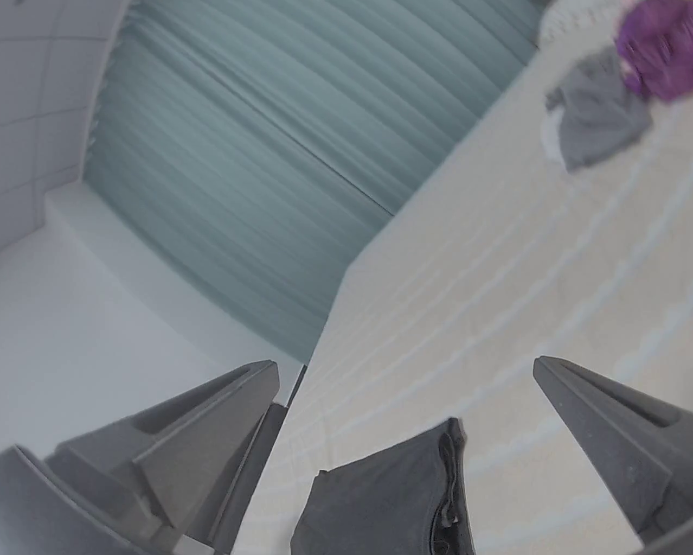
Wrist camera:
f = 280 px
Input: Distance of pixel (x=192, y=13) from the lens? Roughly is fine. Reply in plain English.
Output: In camera coordinates, pixel (x=192, y=13) has a depth of 1.2m.
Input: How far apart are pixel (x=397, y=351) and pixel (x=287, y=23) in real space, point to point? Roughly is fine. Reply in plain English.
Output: Taking depth into account, pixel (x=397, y=351) and pixel (x=287, y=23) are 1.7m apart.
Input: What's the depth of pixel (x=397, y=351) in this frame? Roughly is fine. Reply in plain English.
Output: The camera sees pixel (x=397, y=351) at a depth of 0.5m.
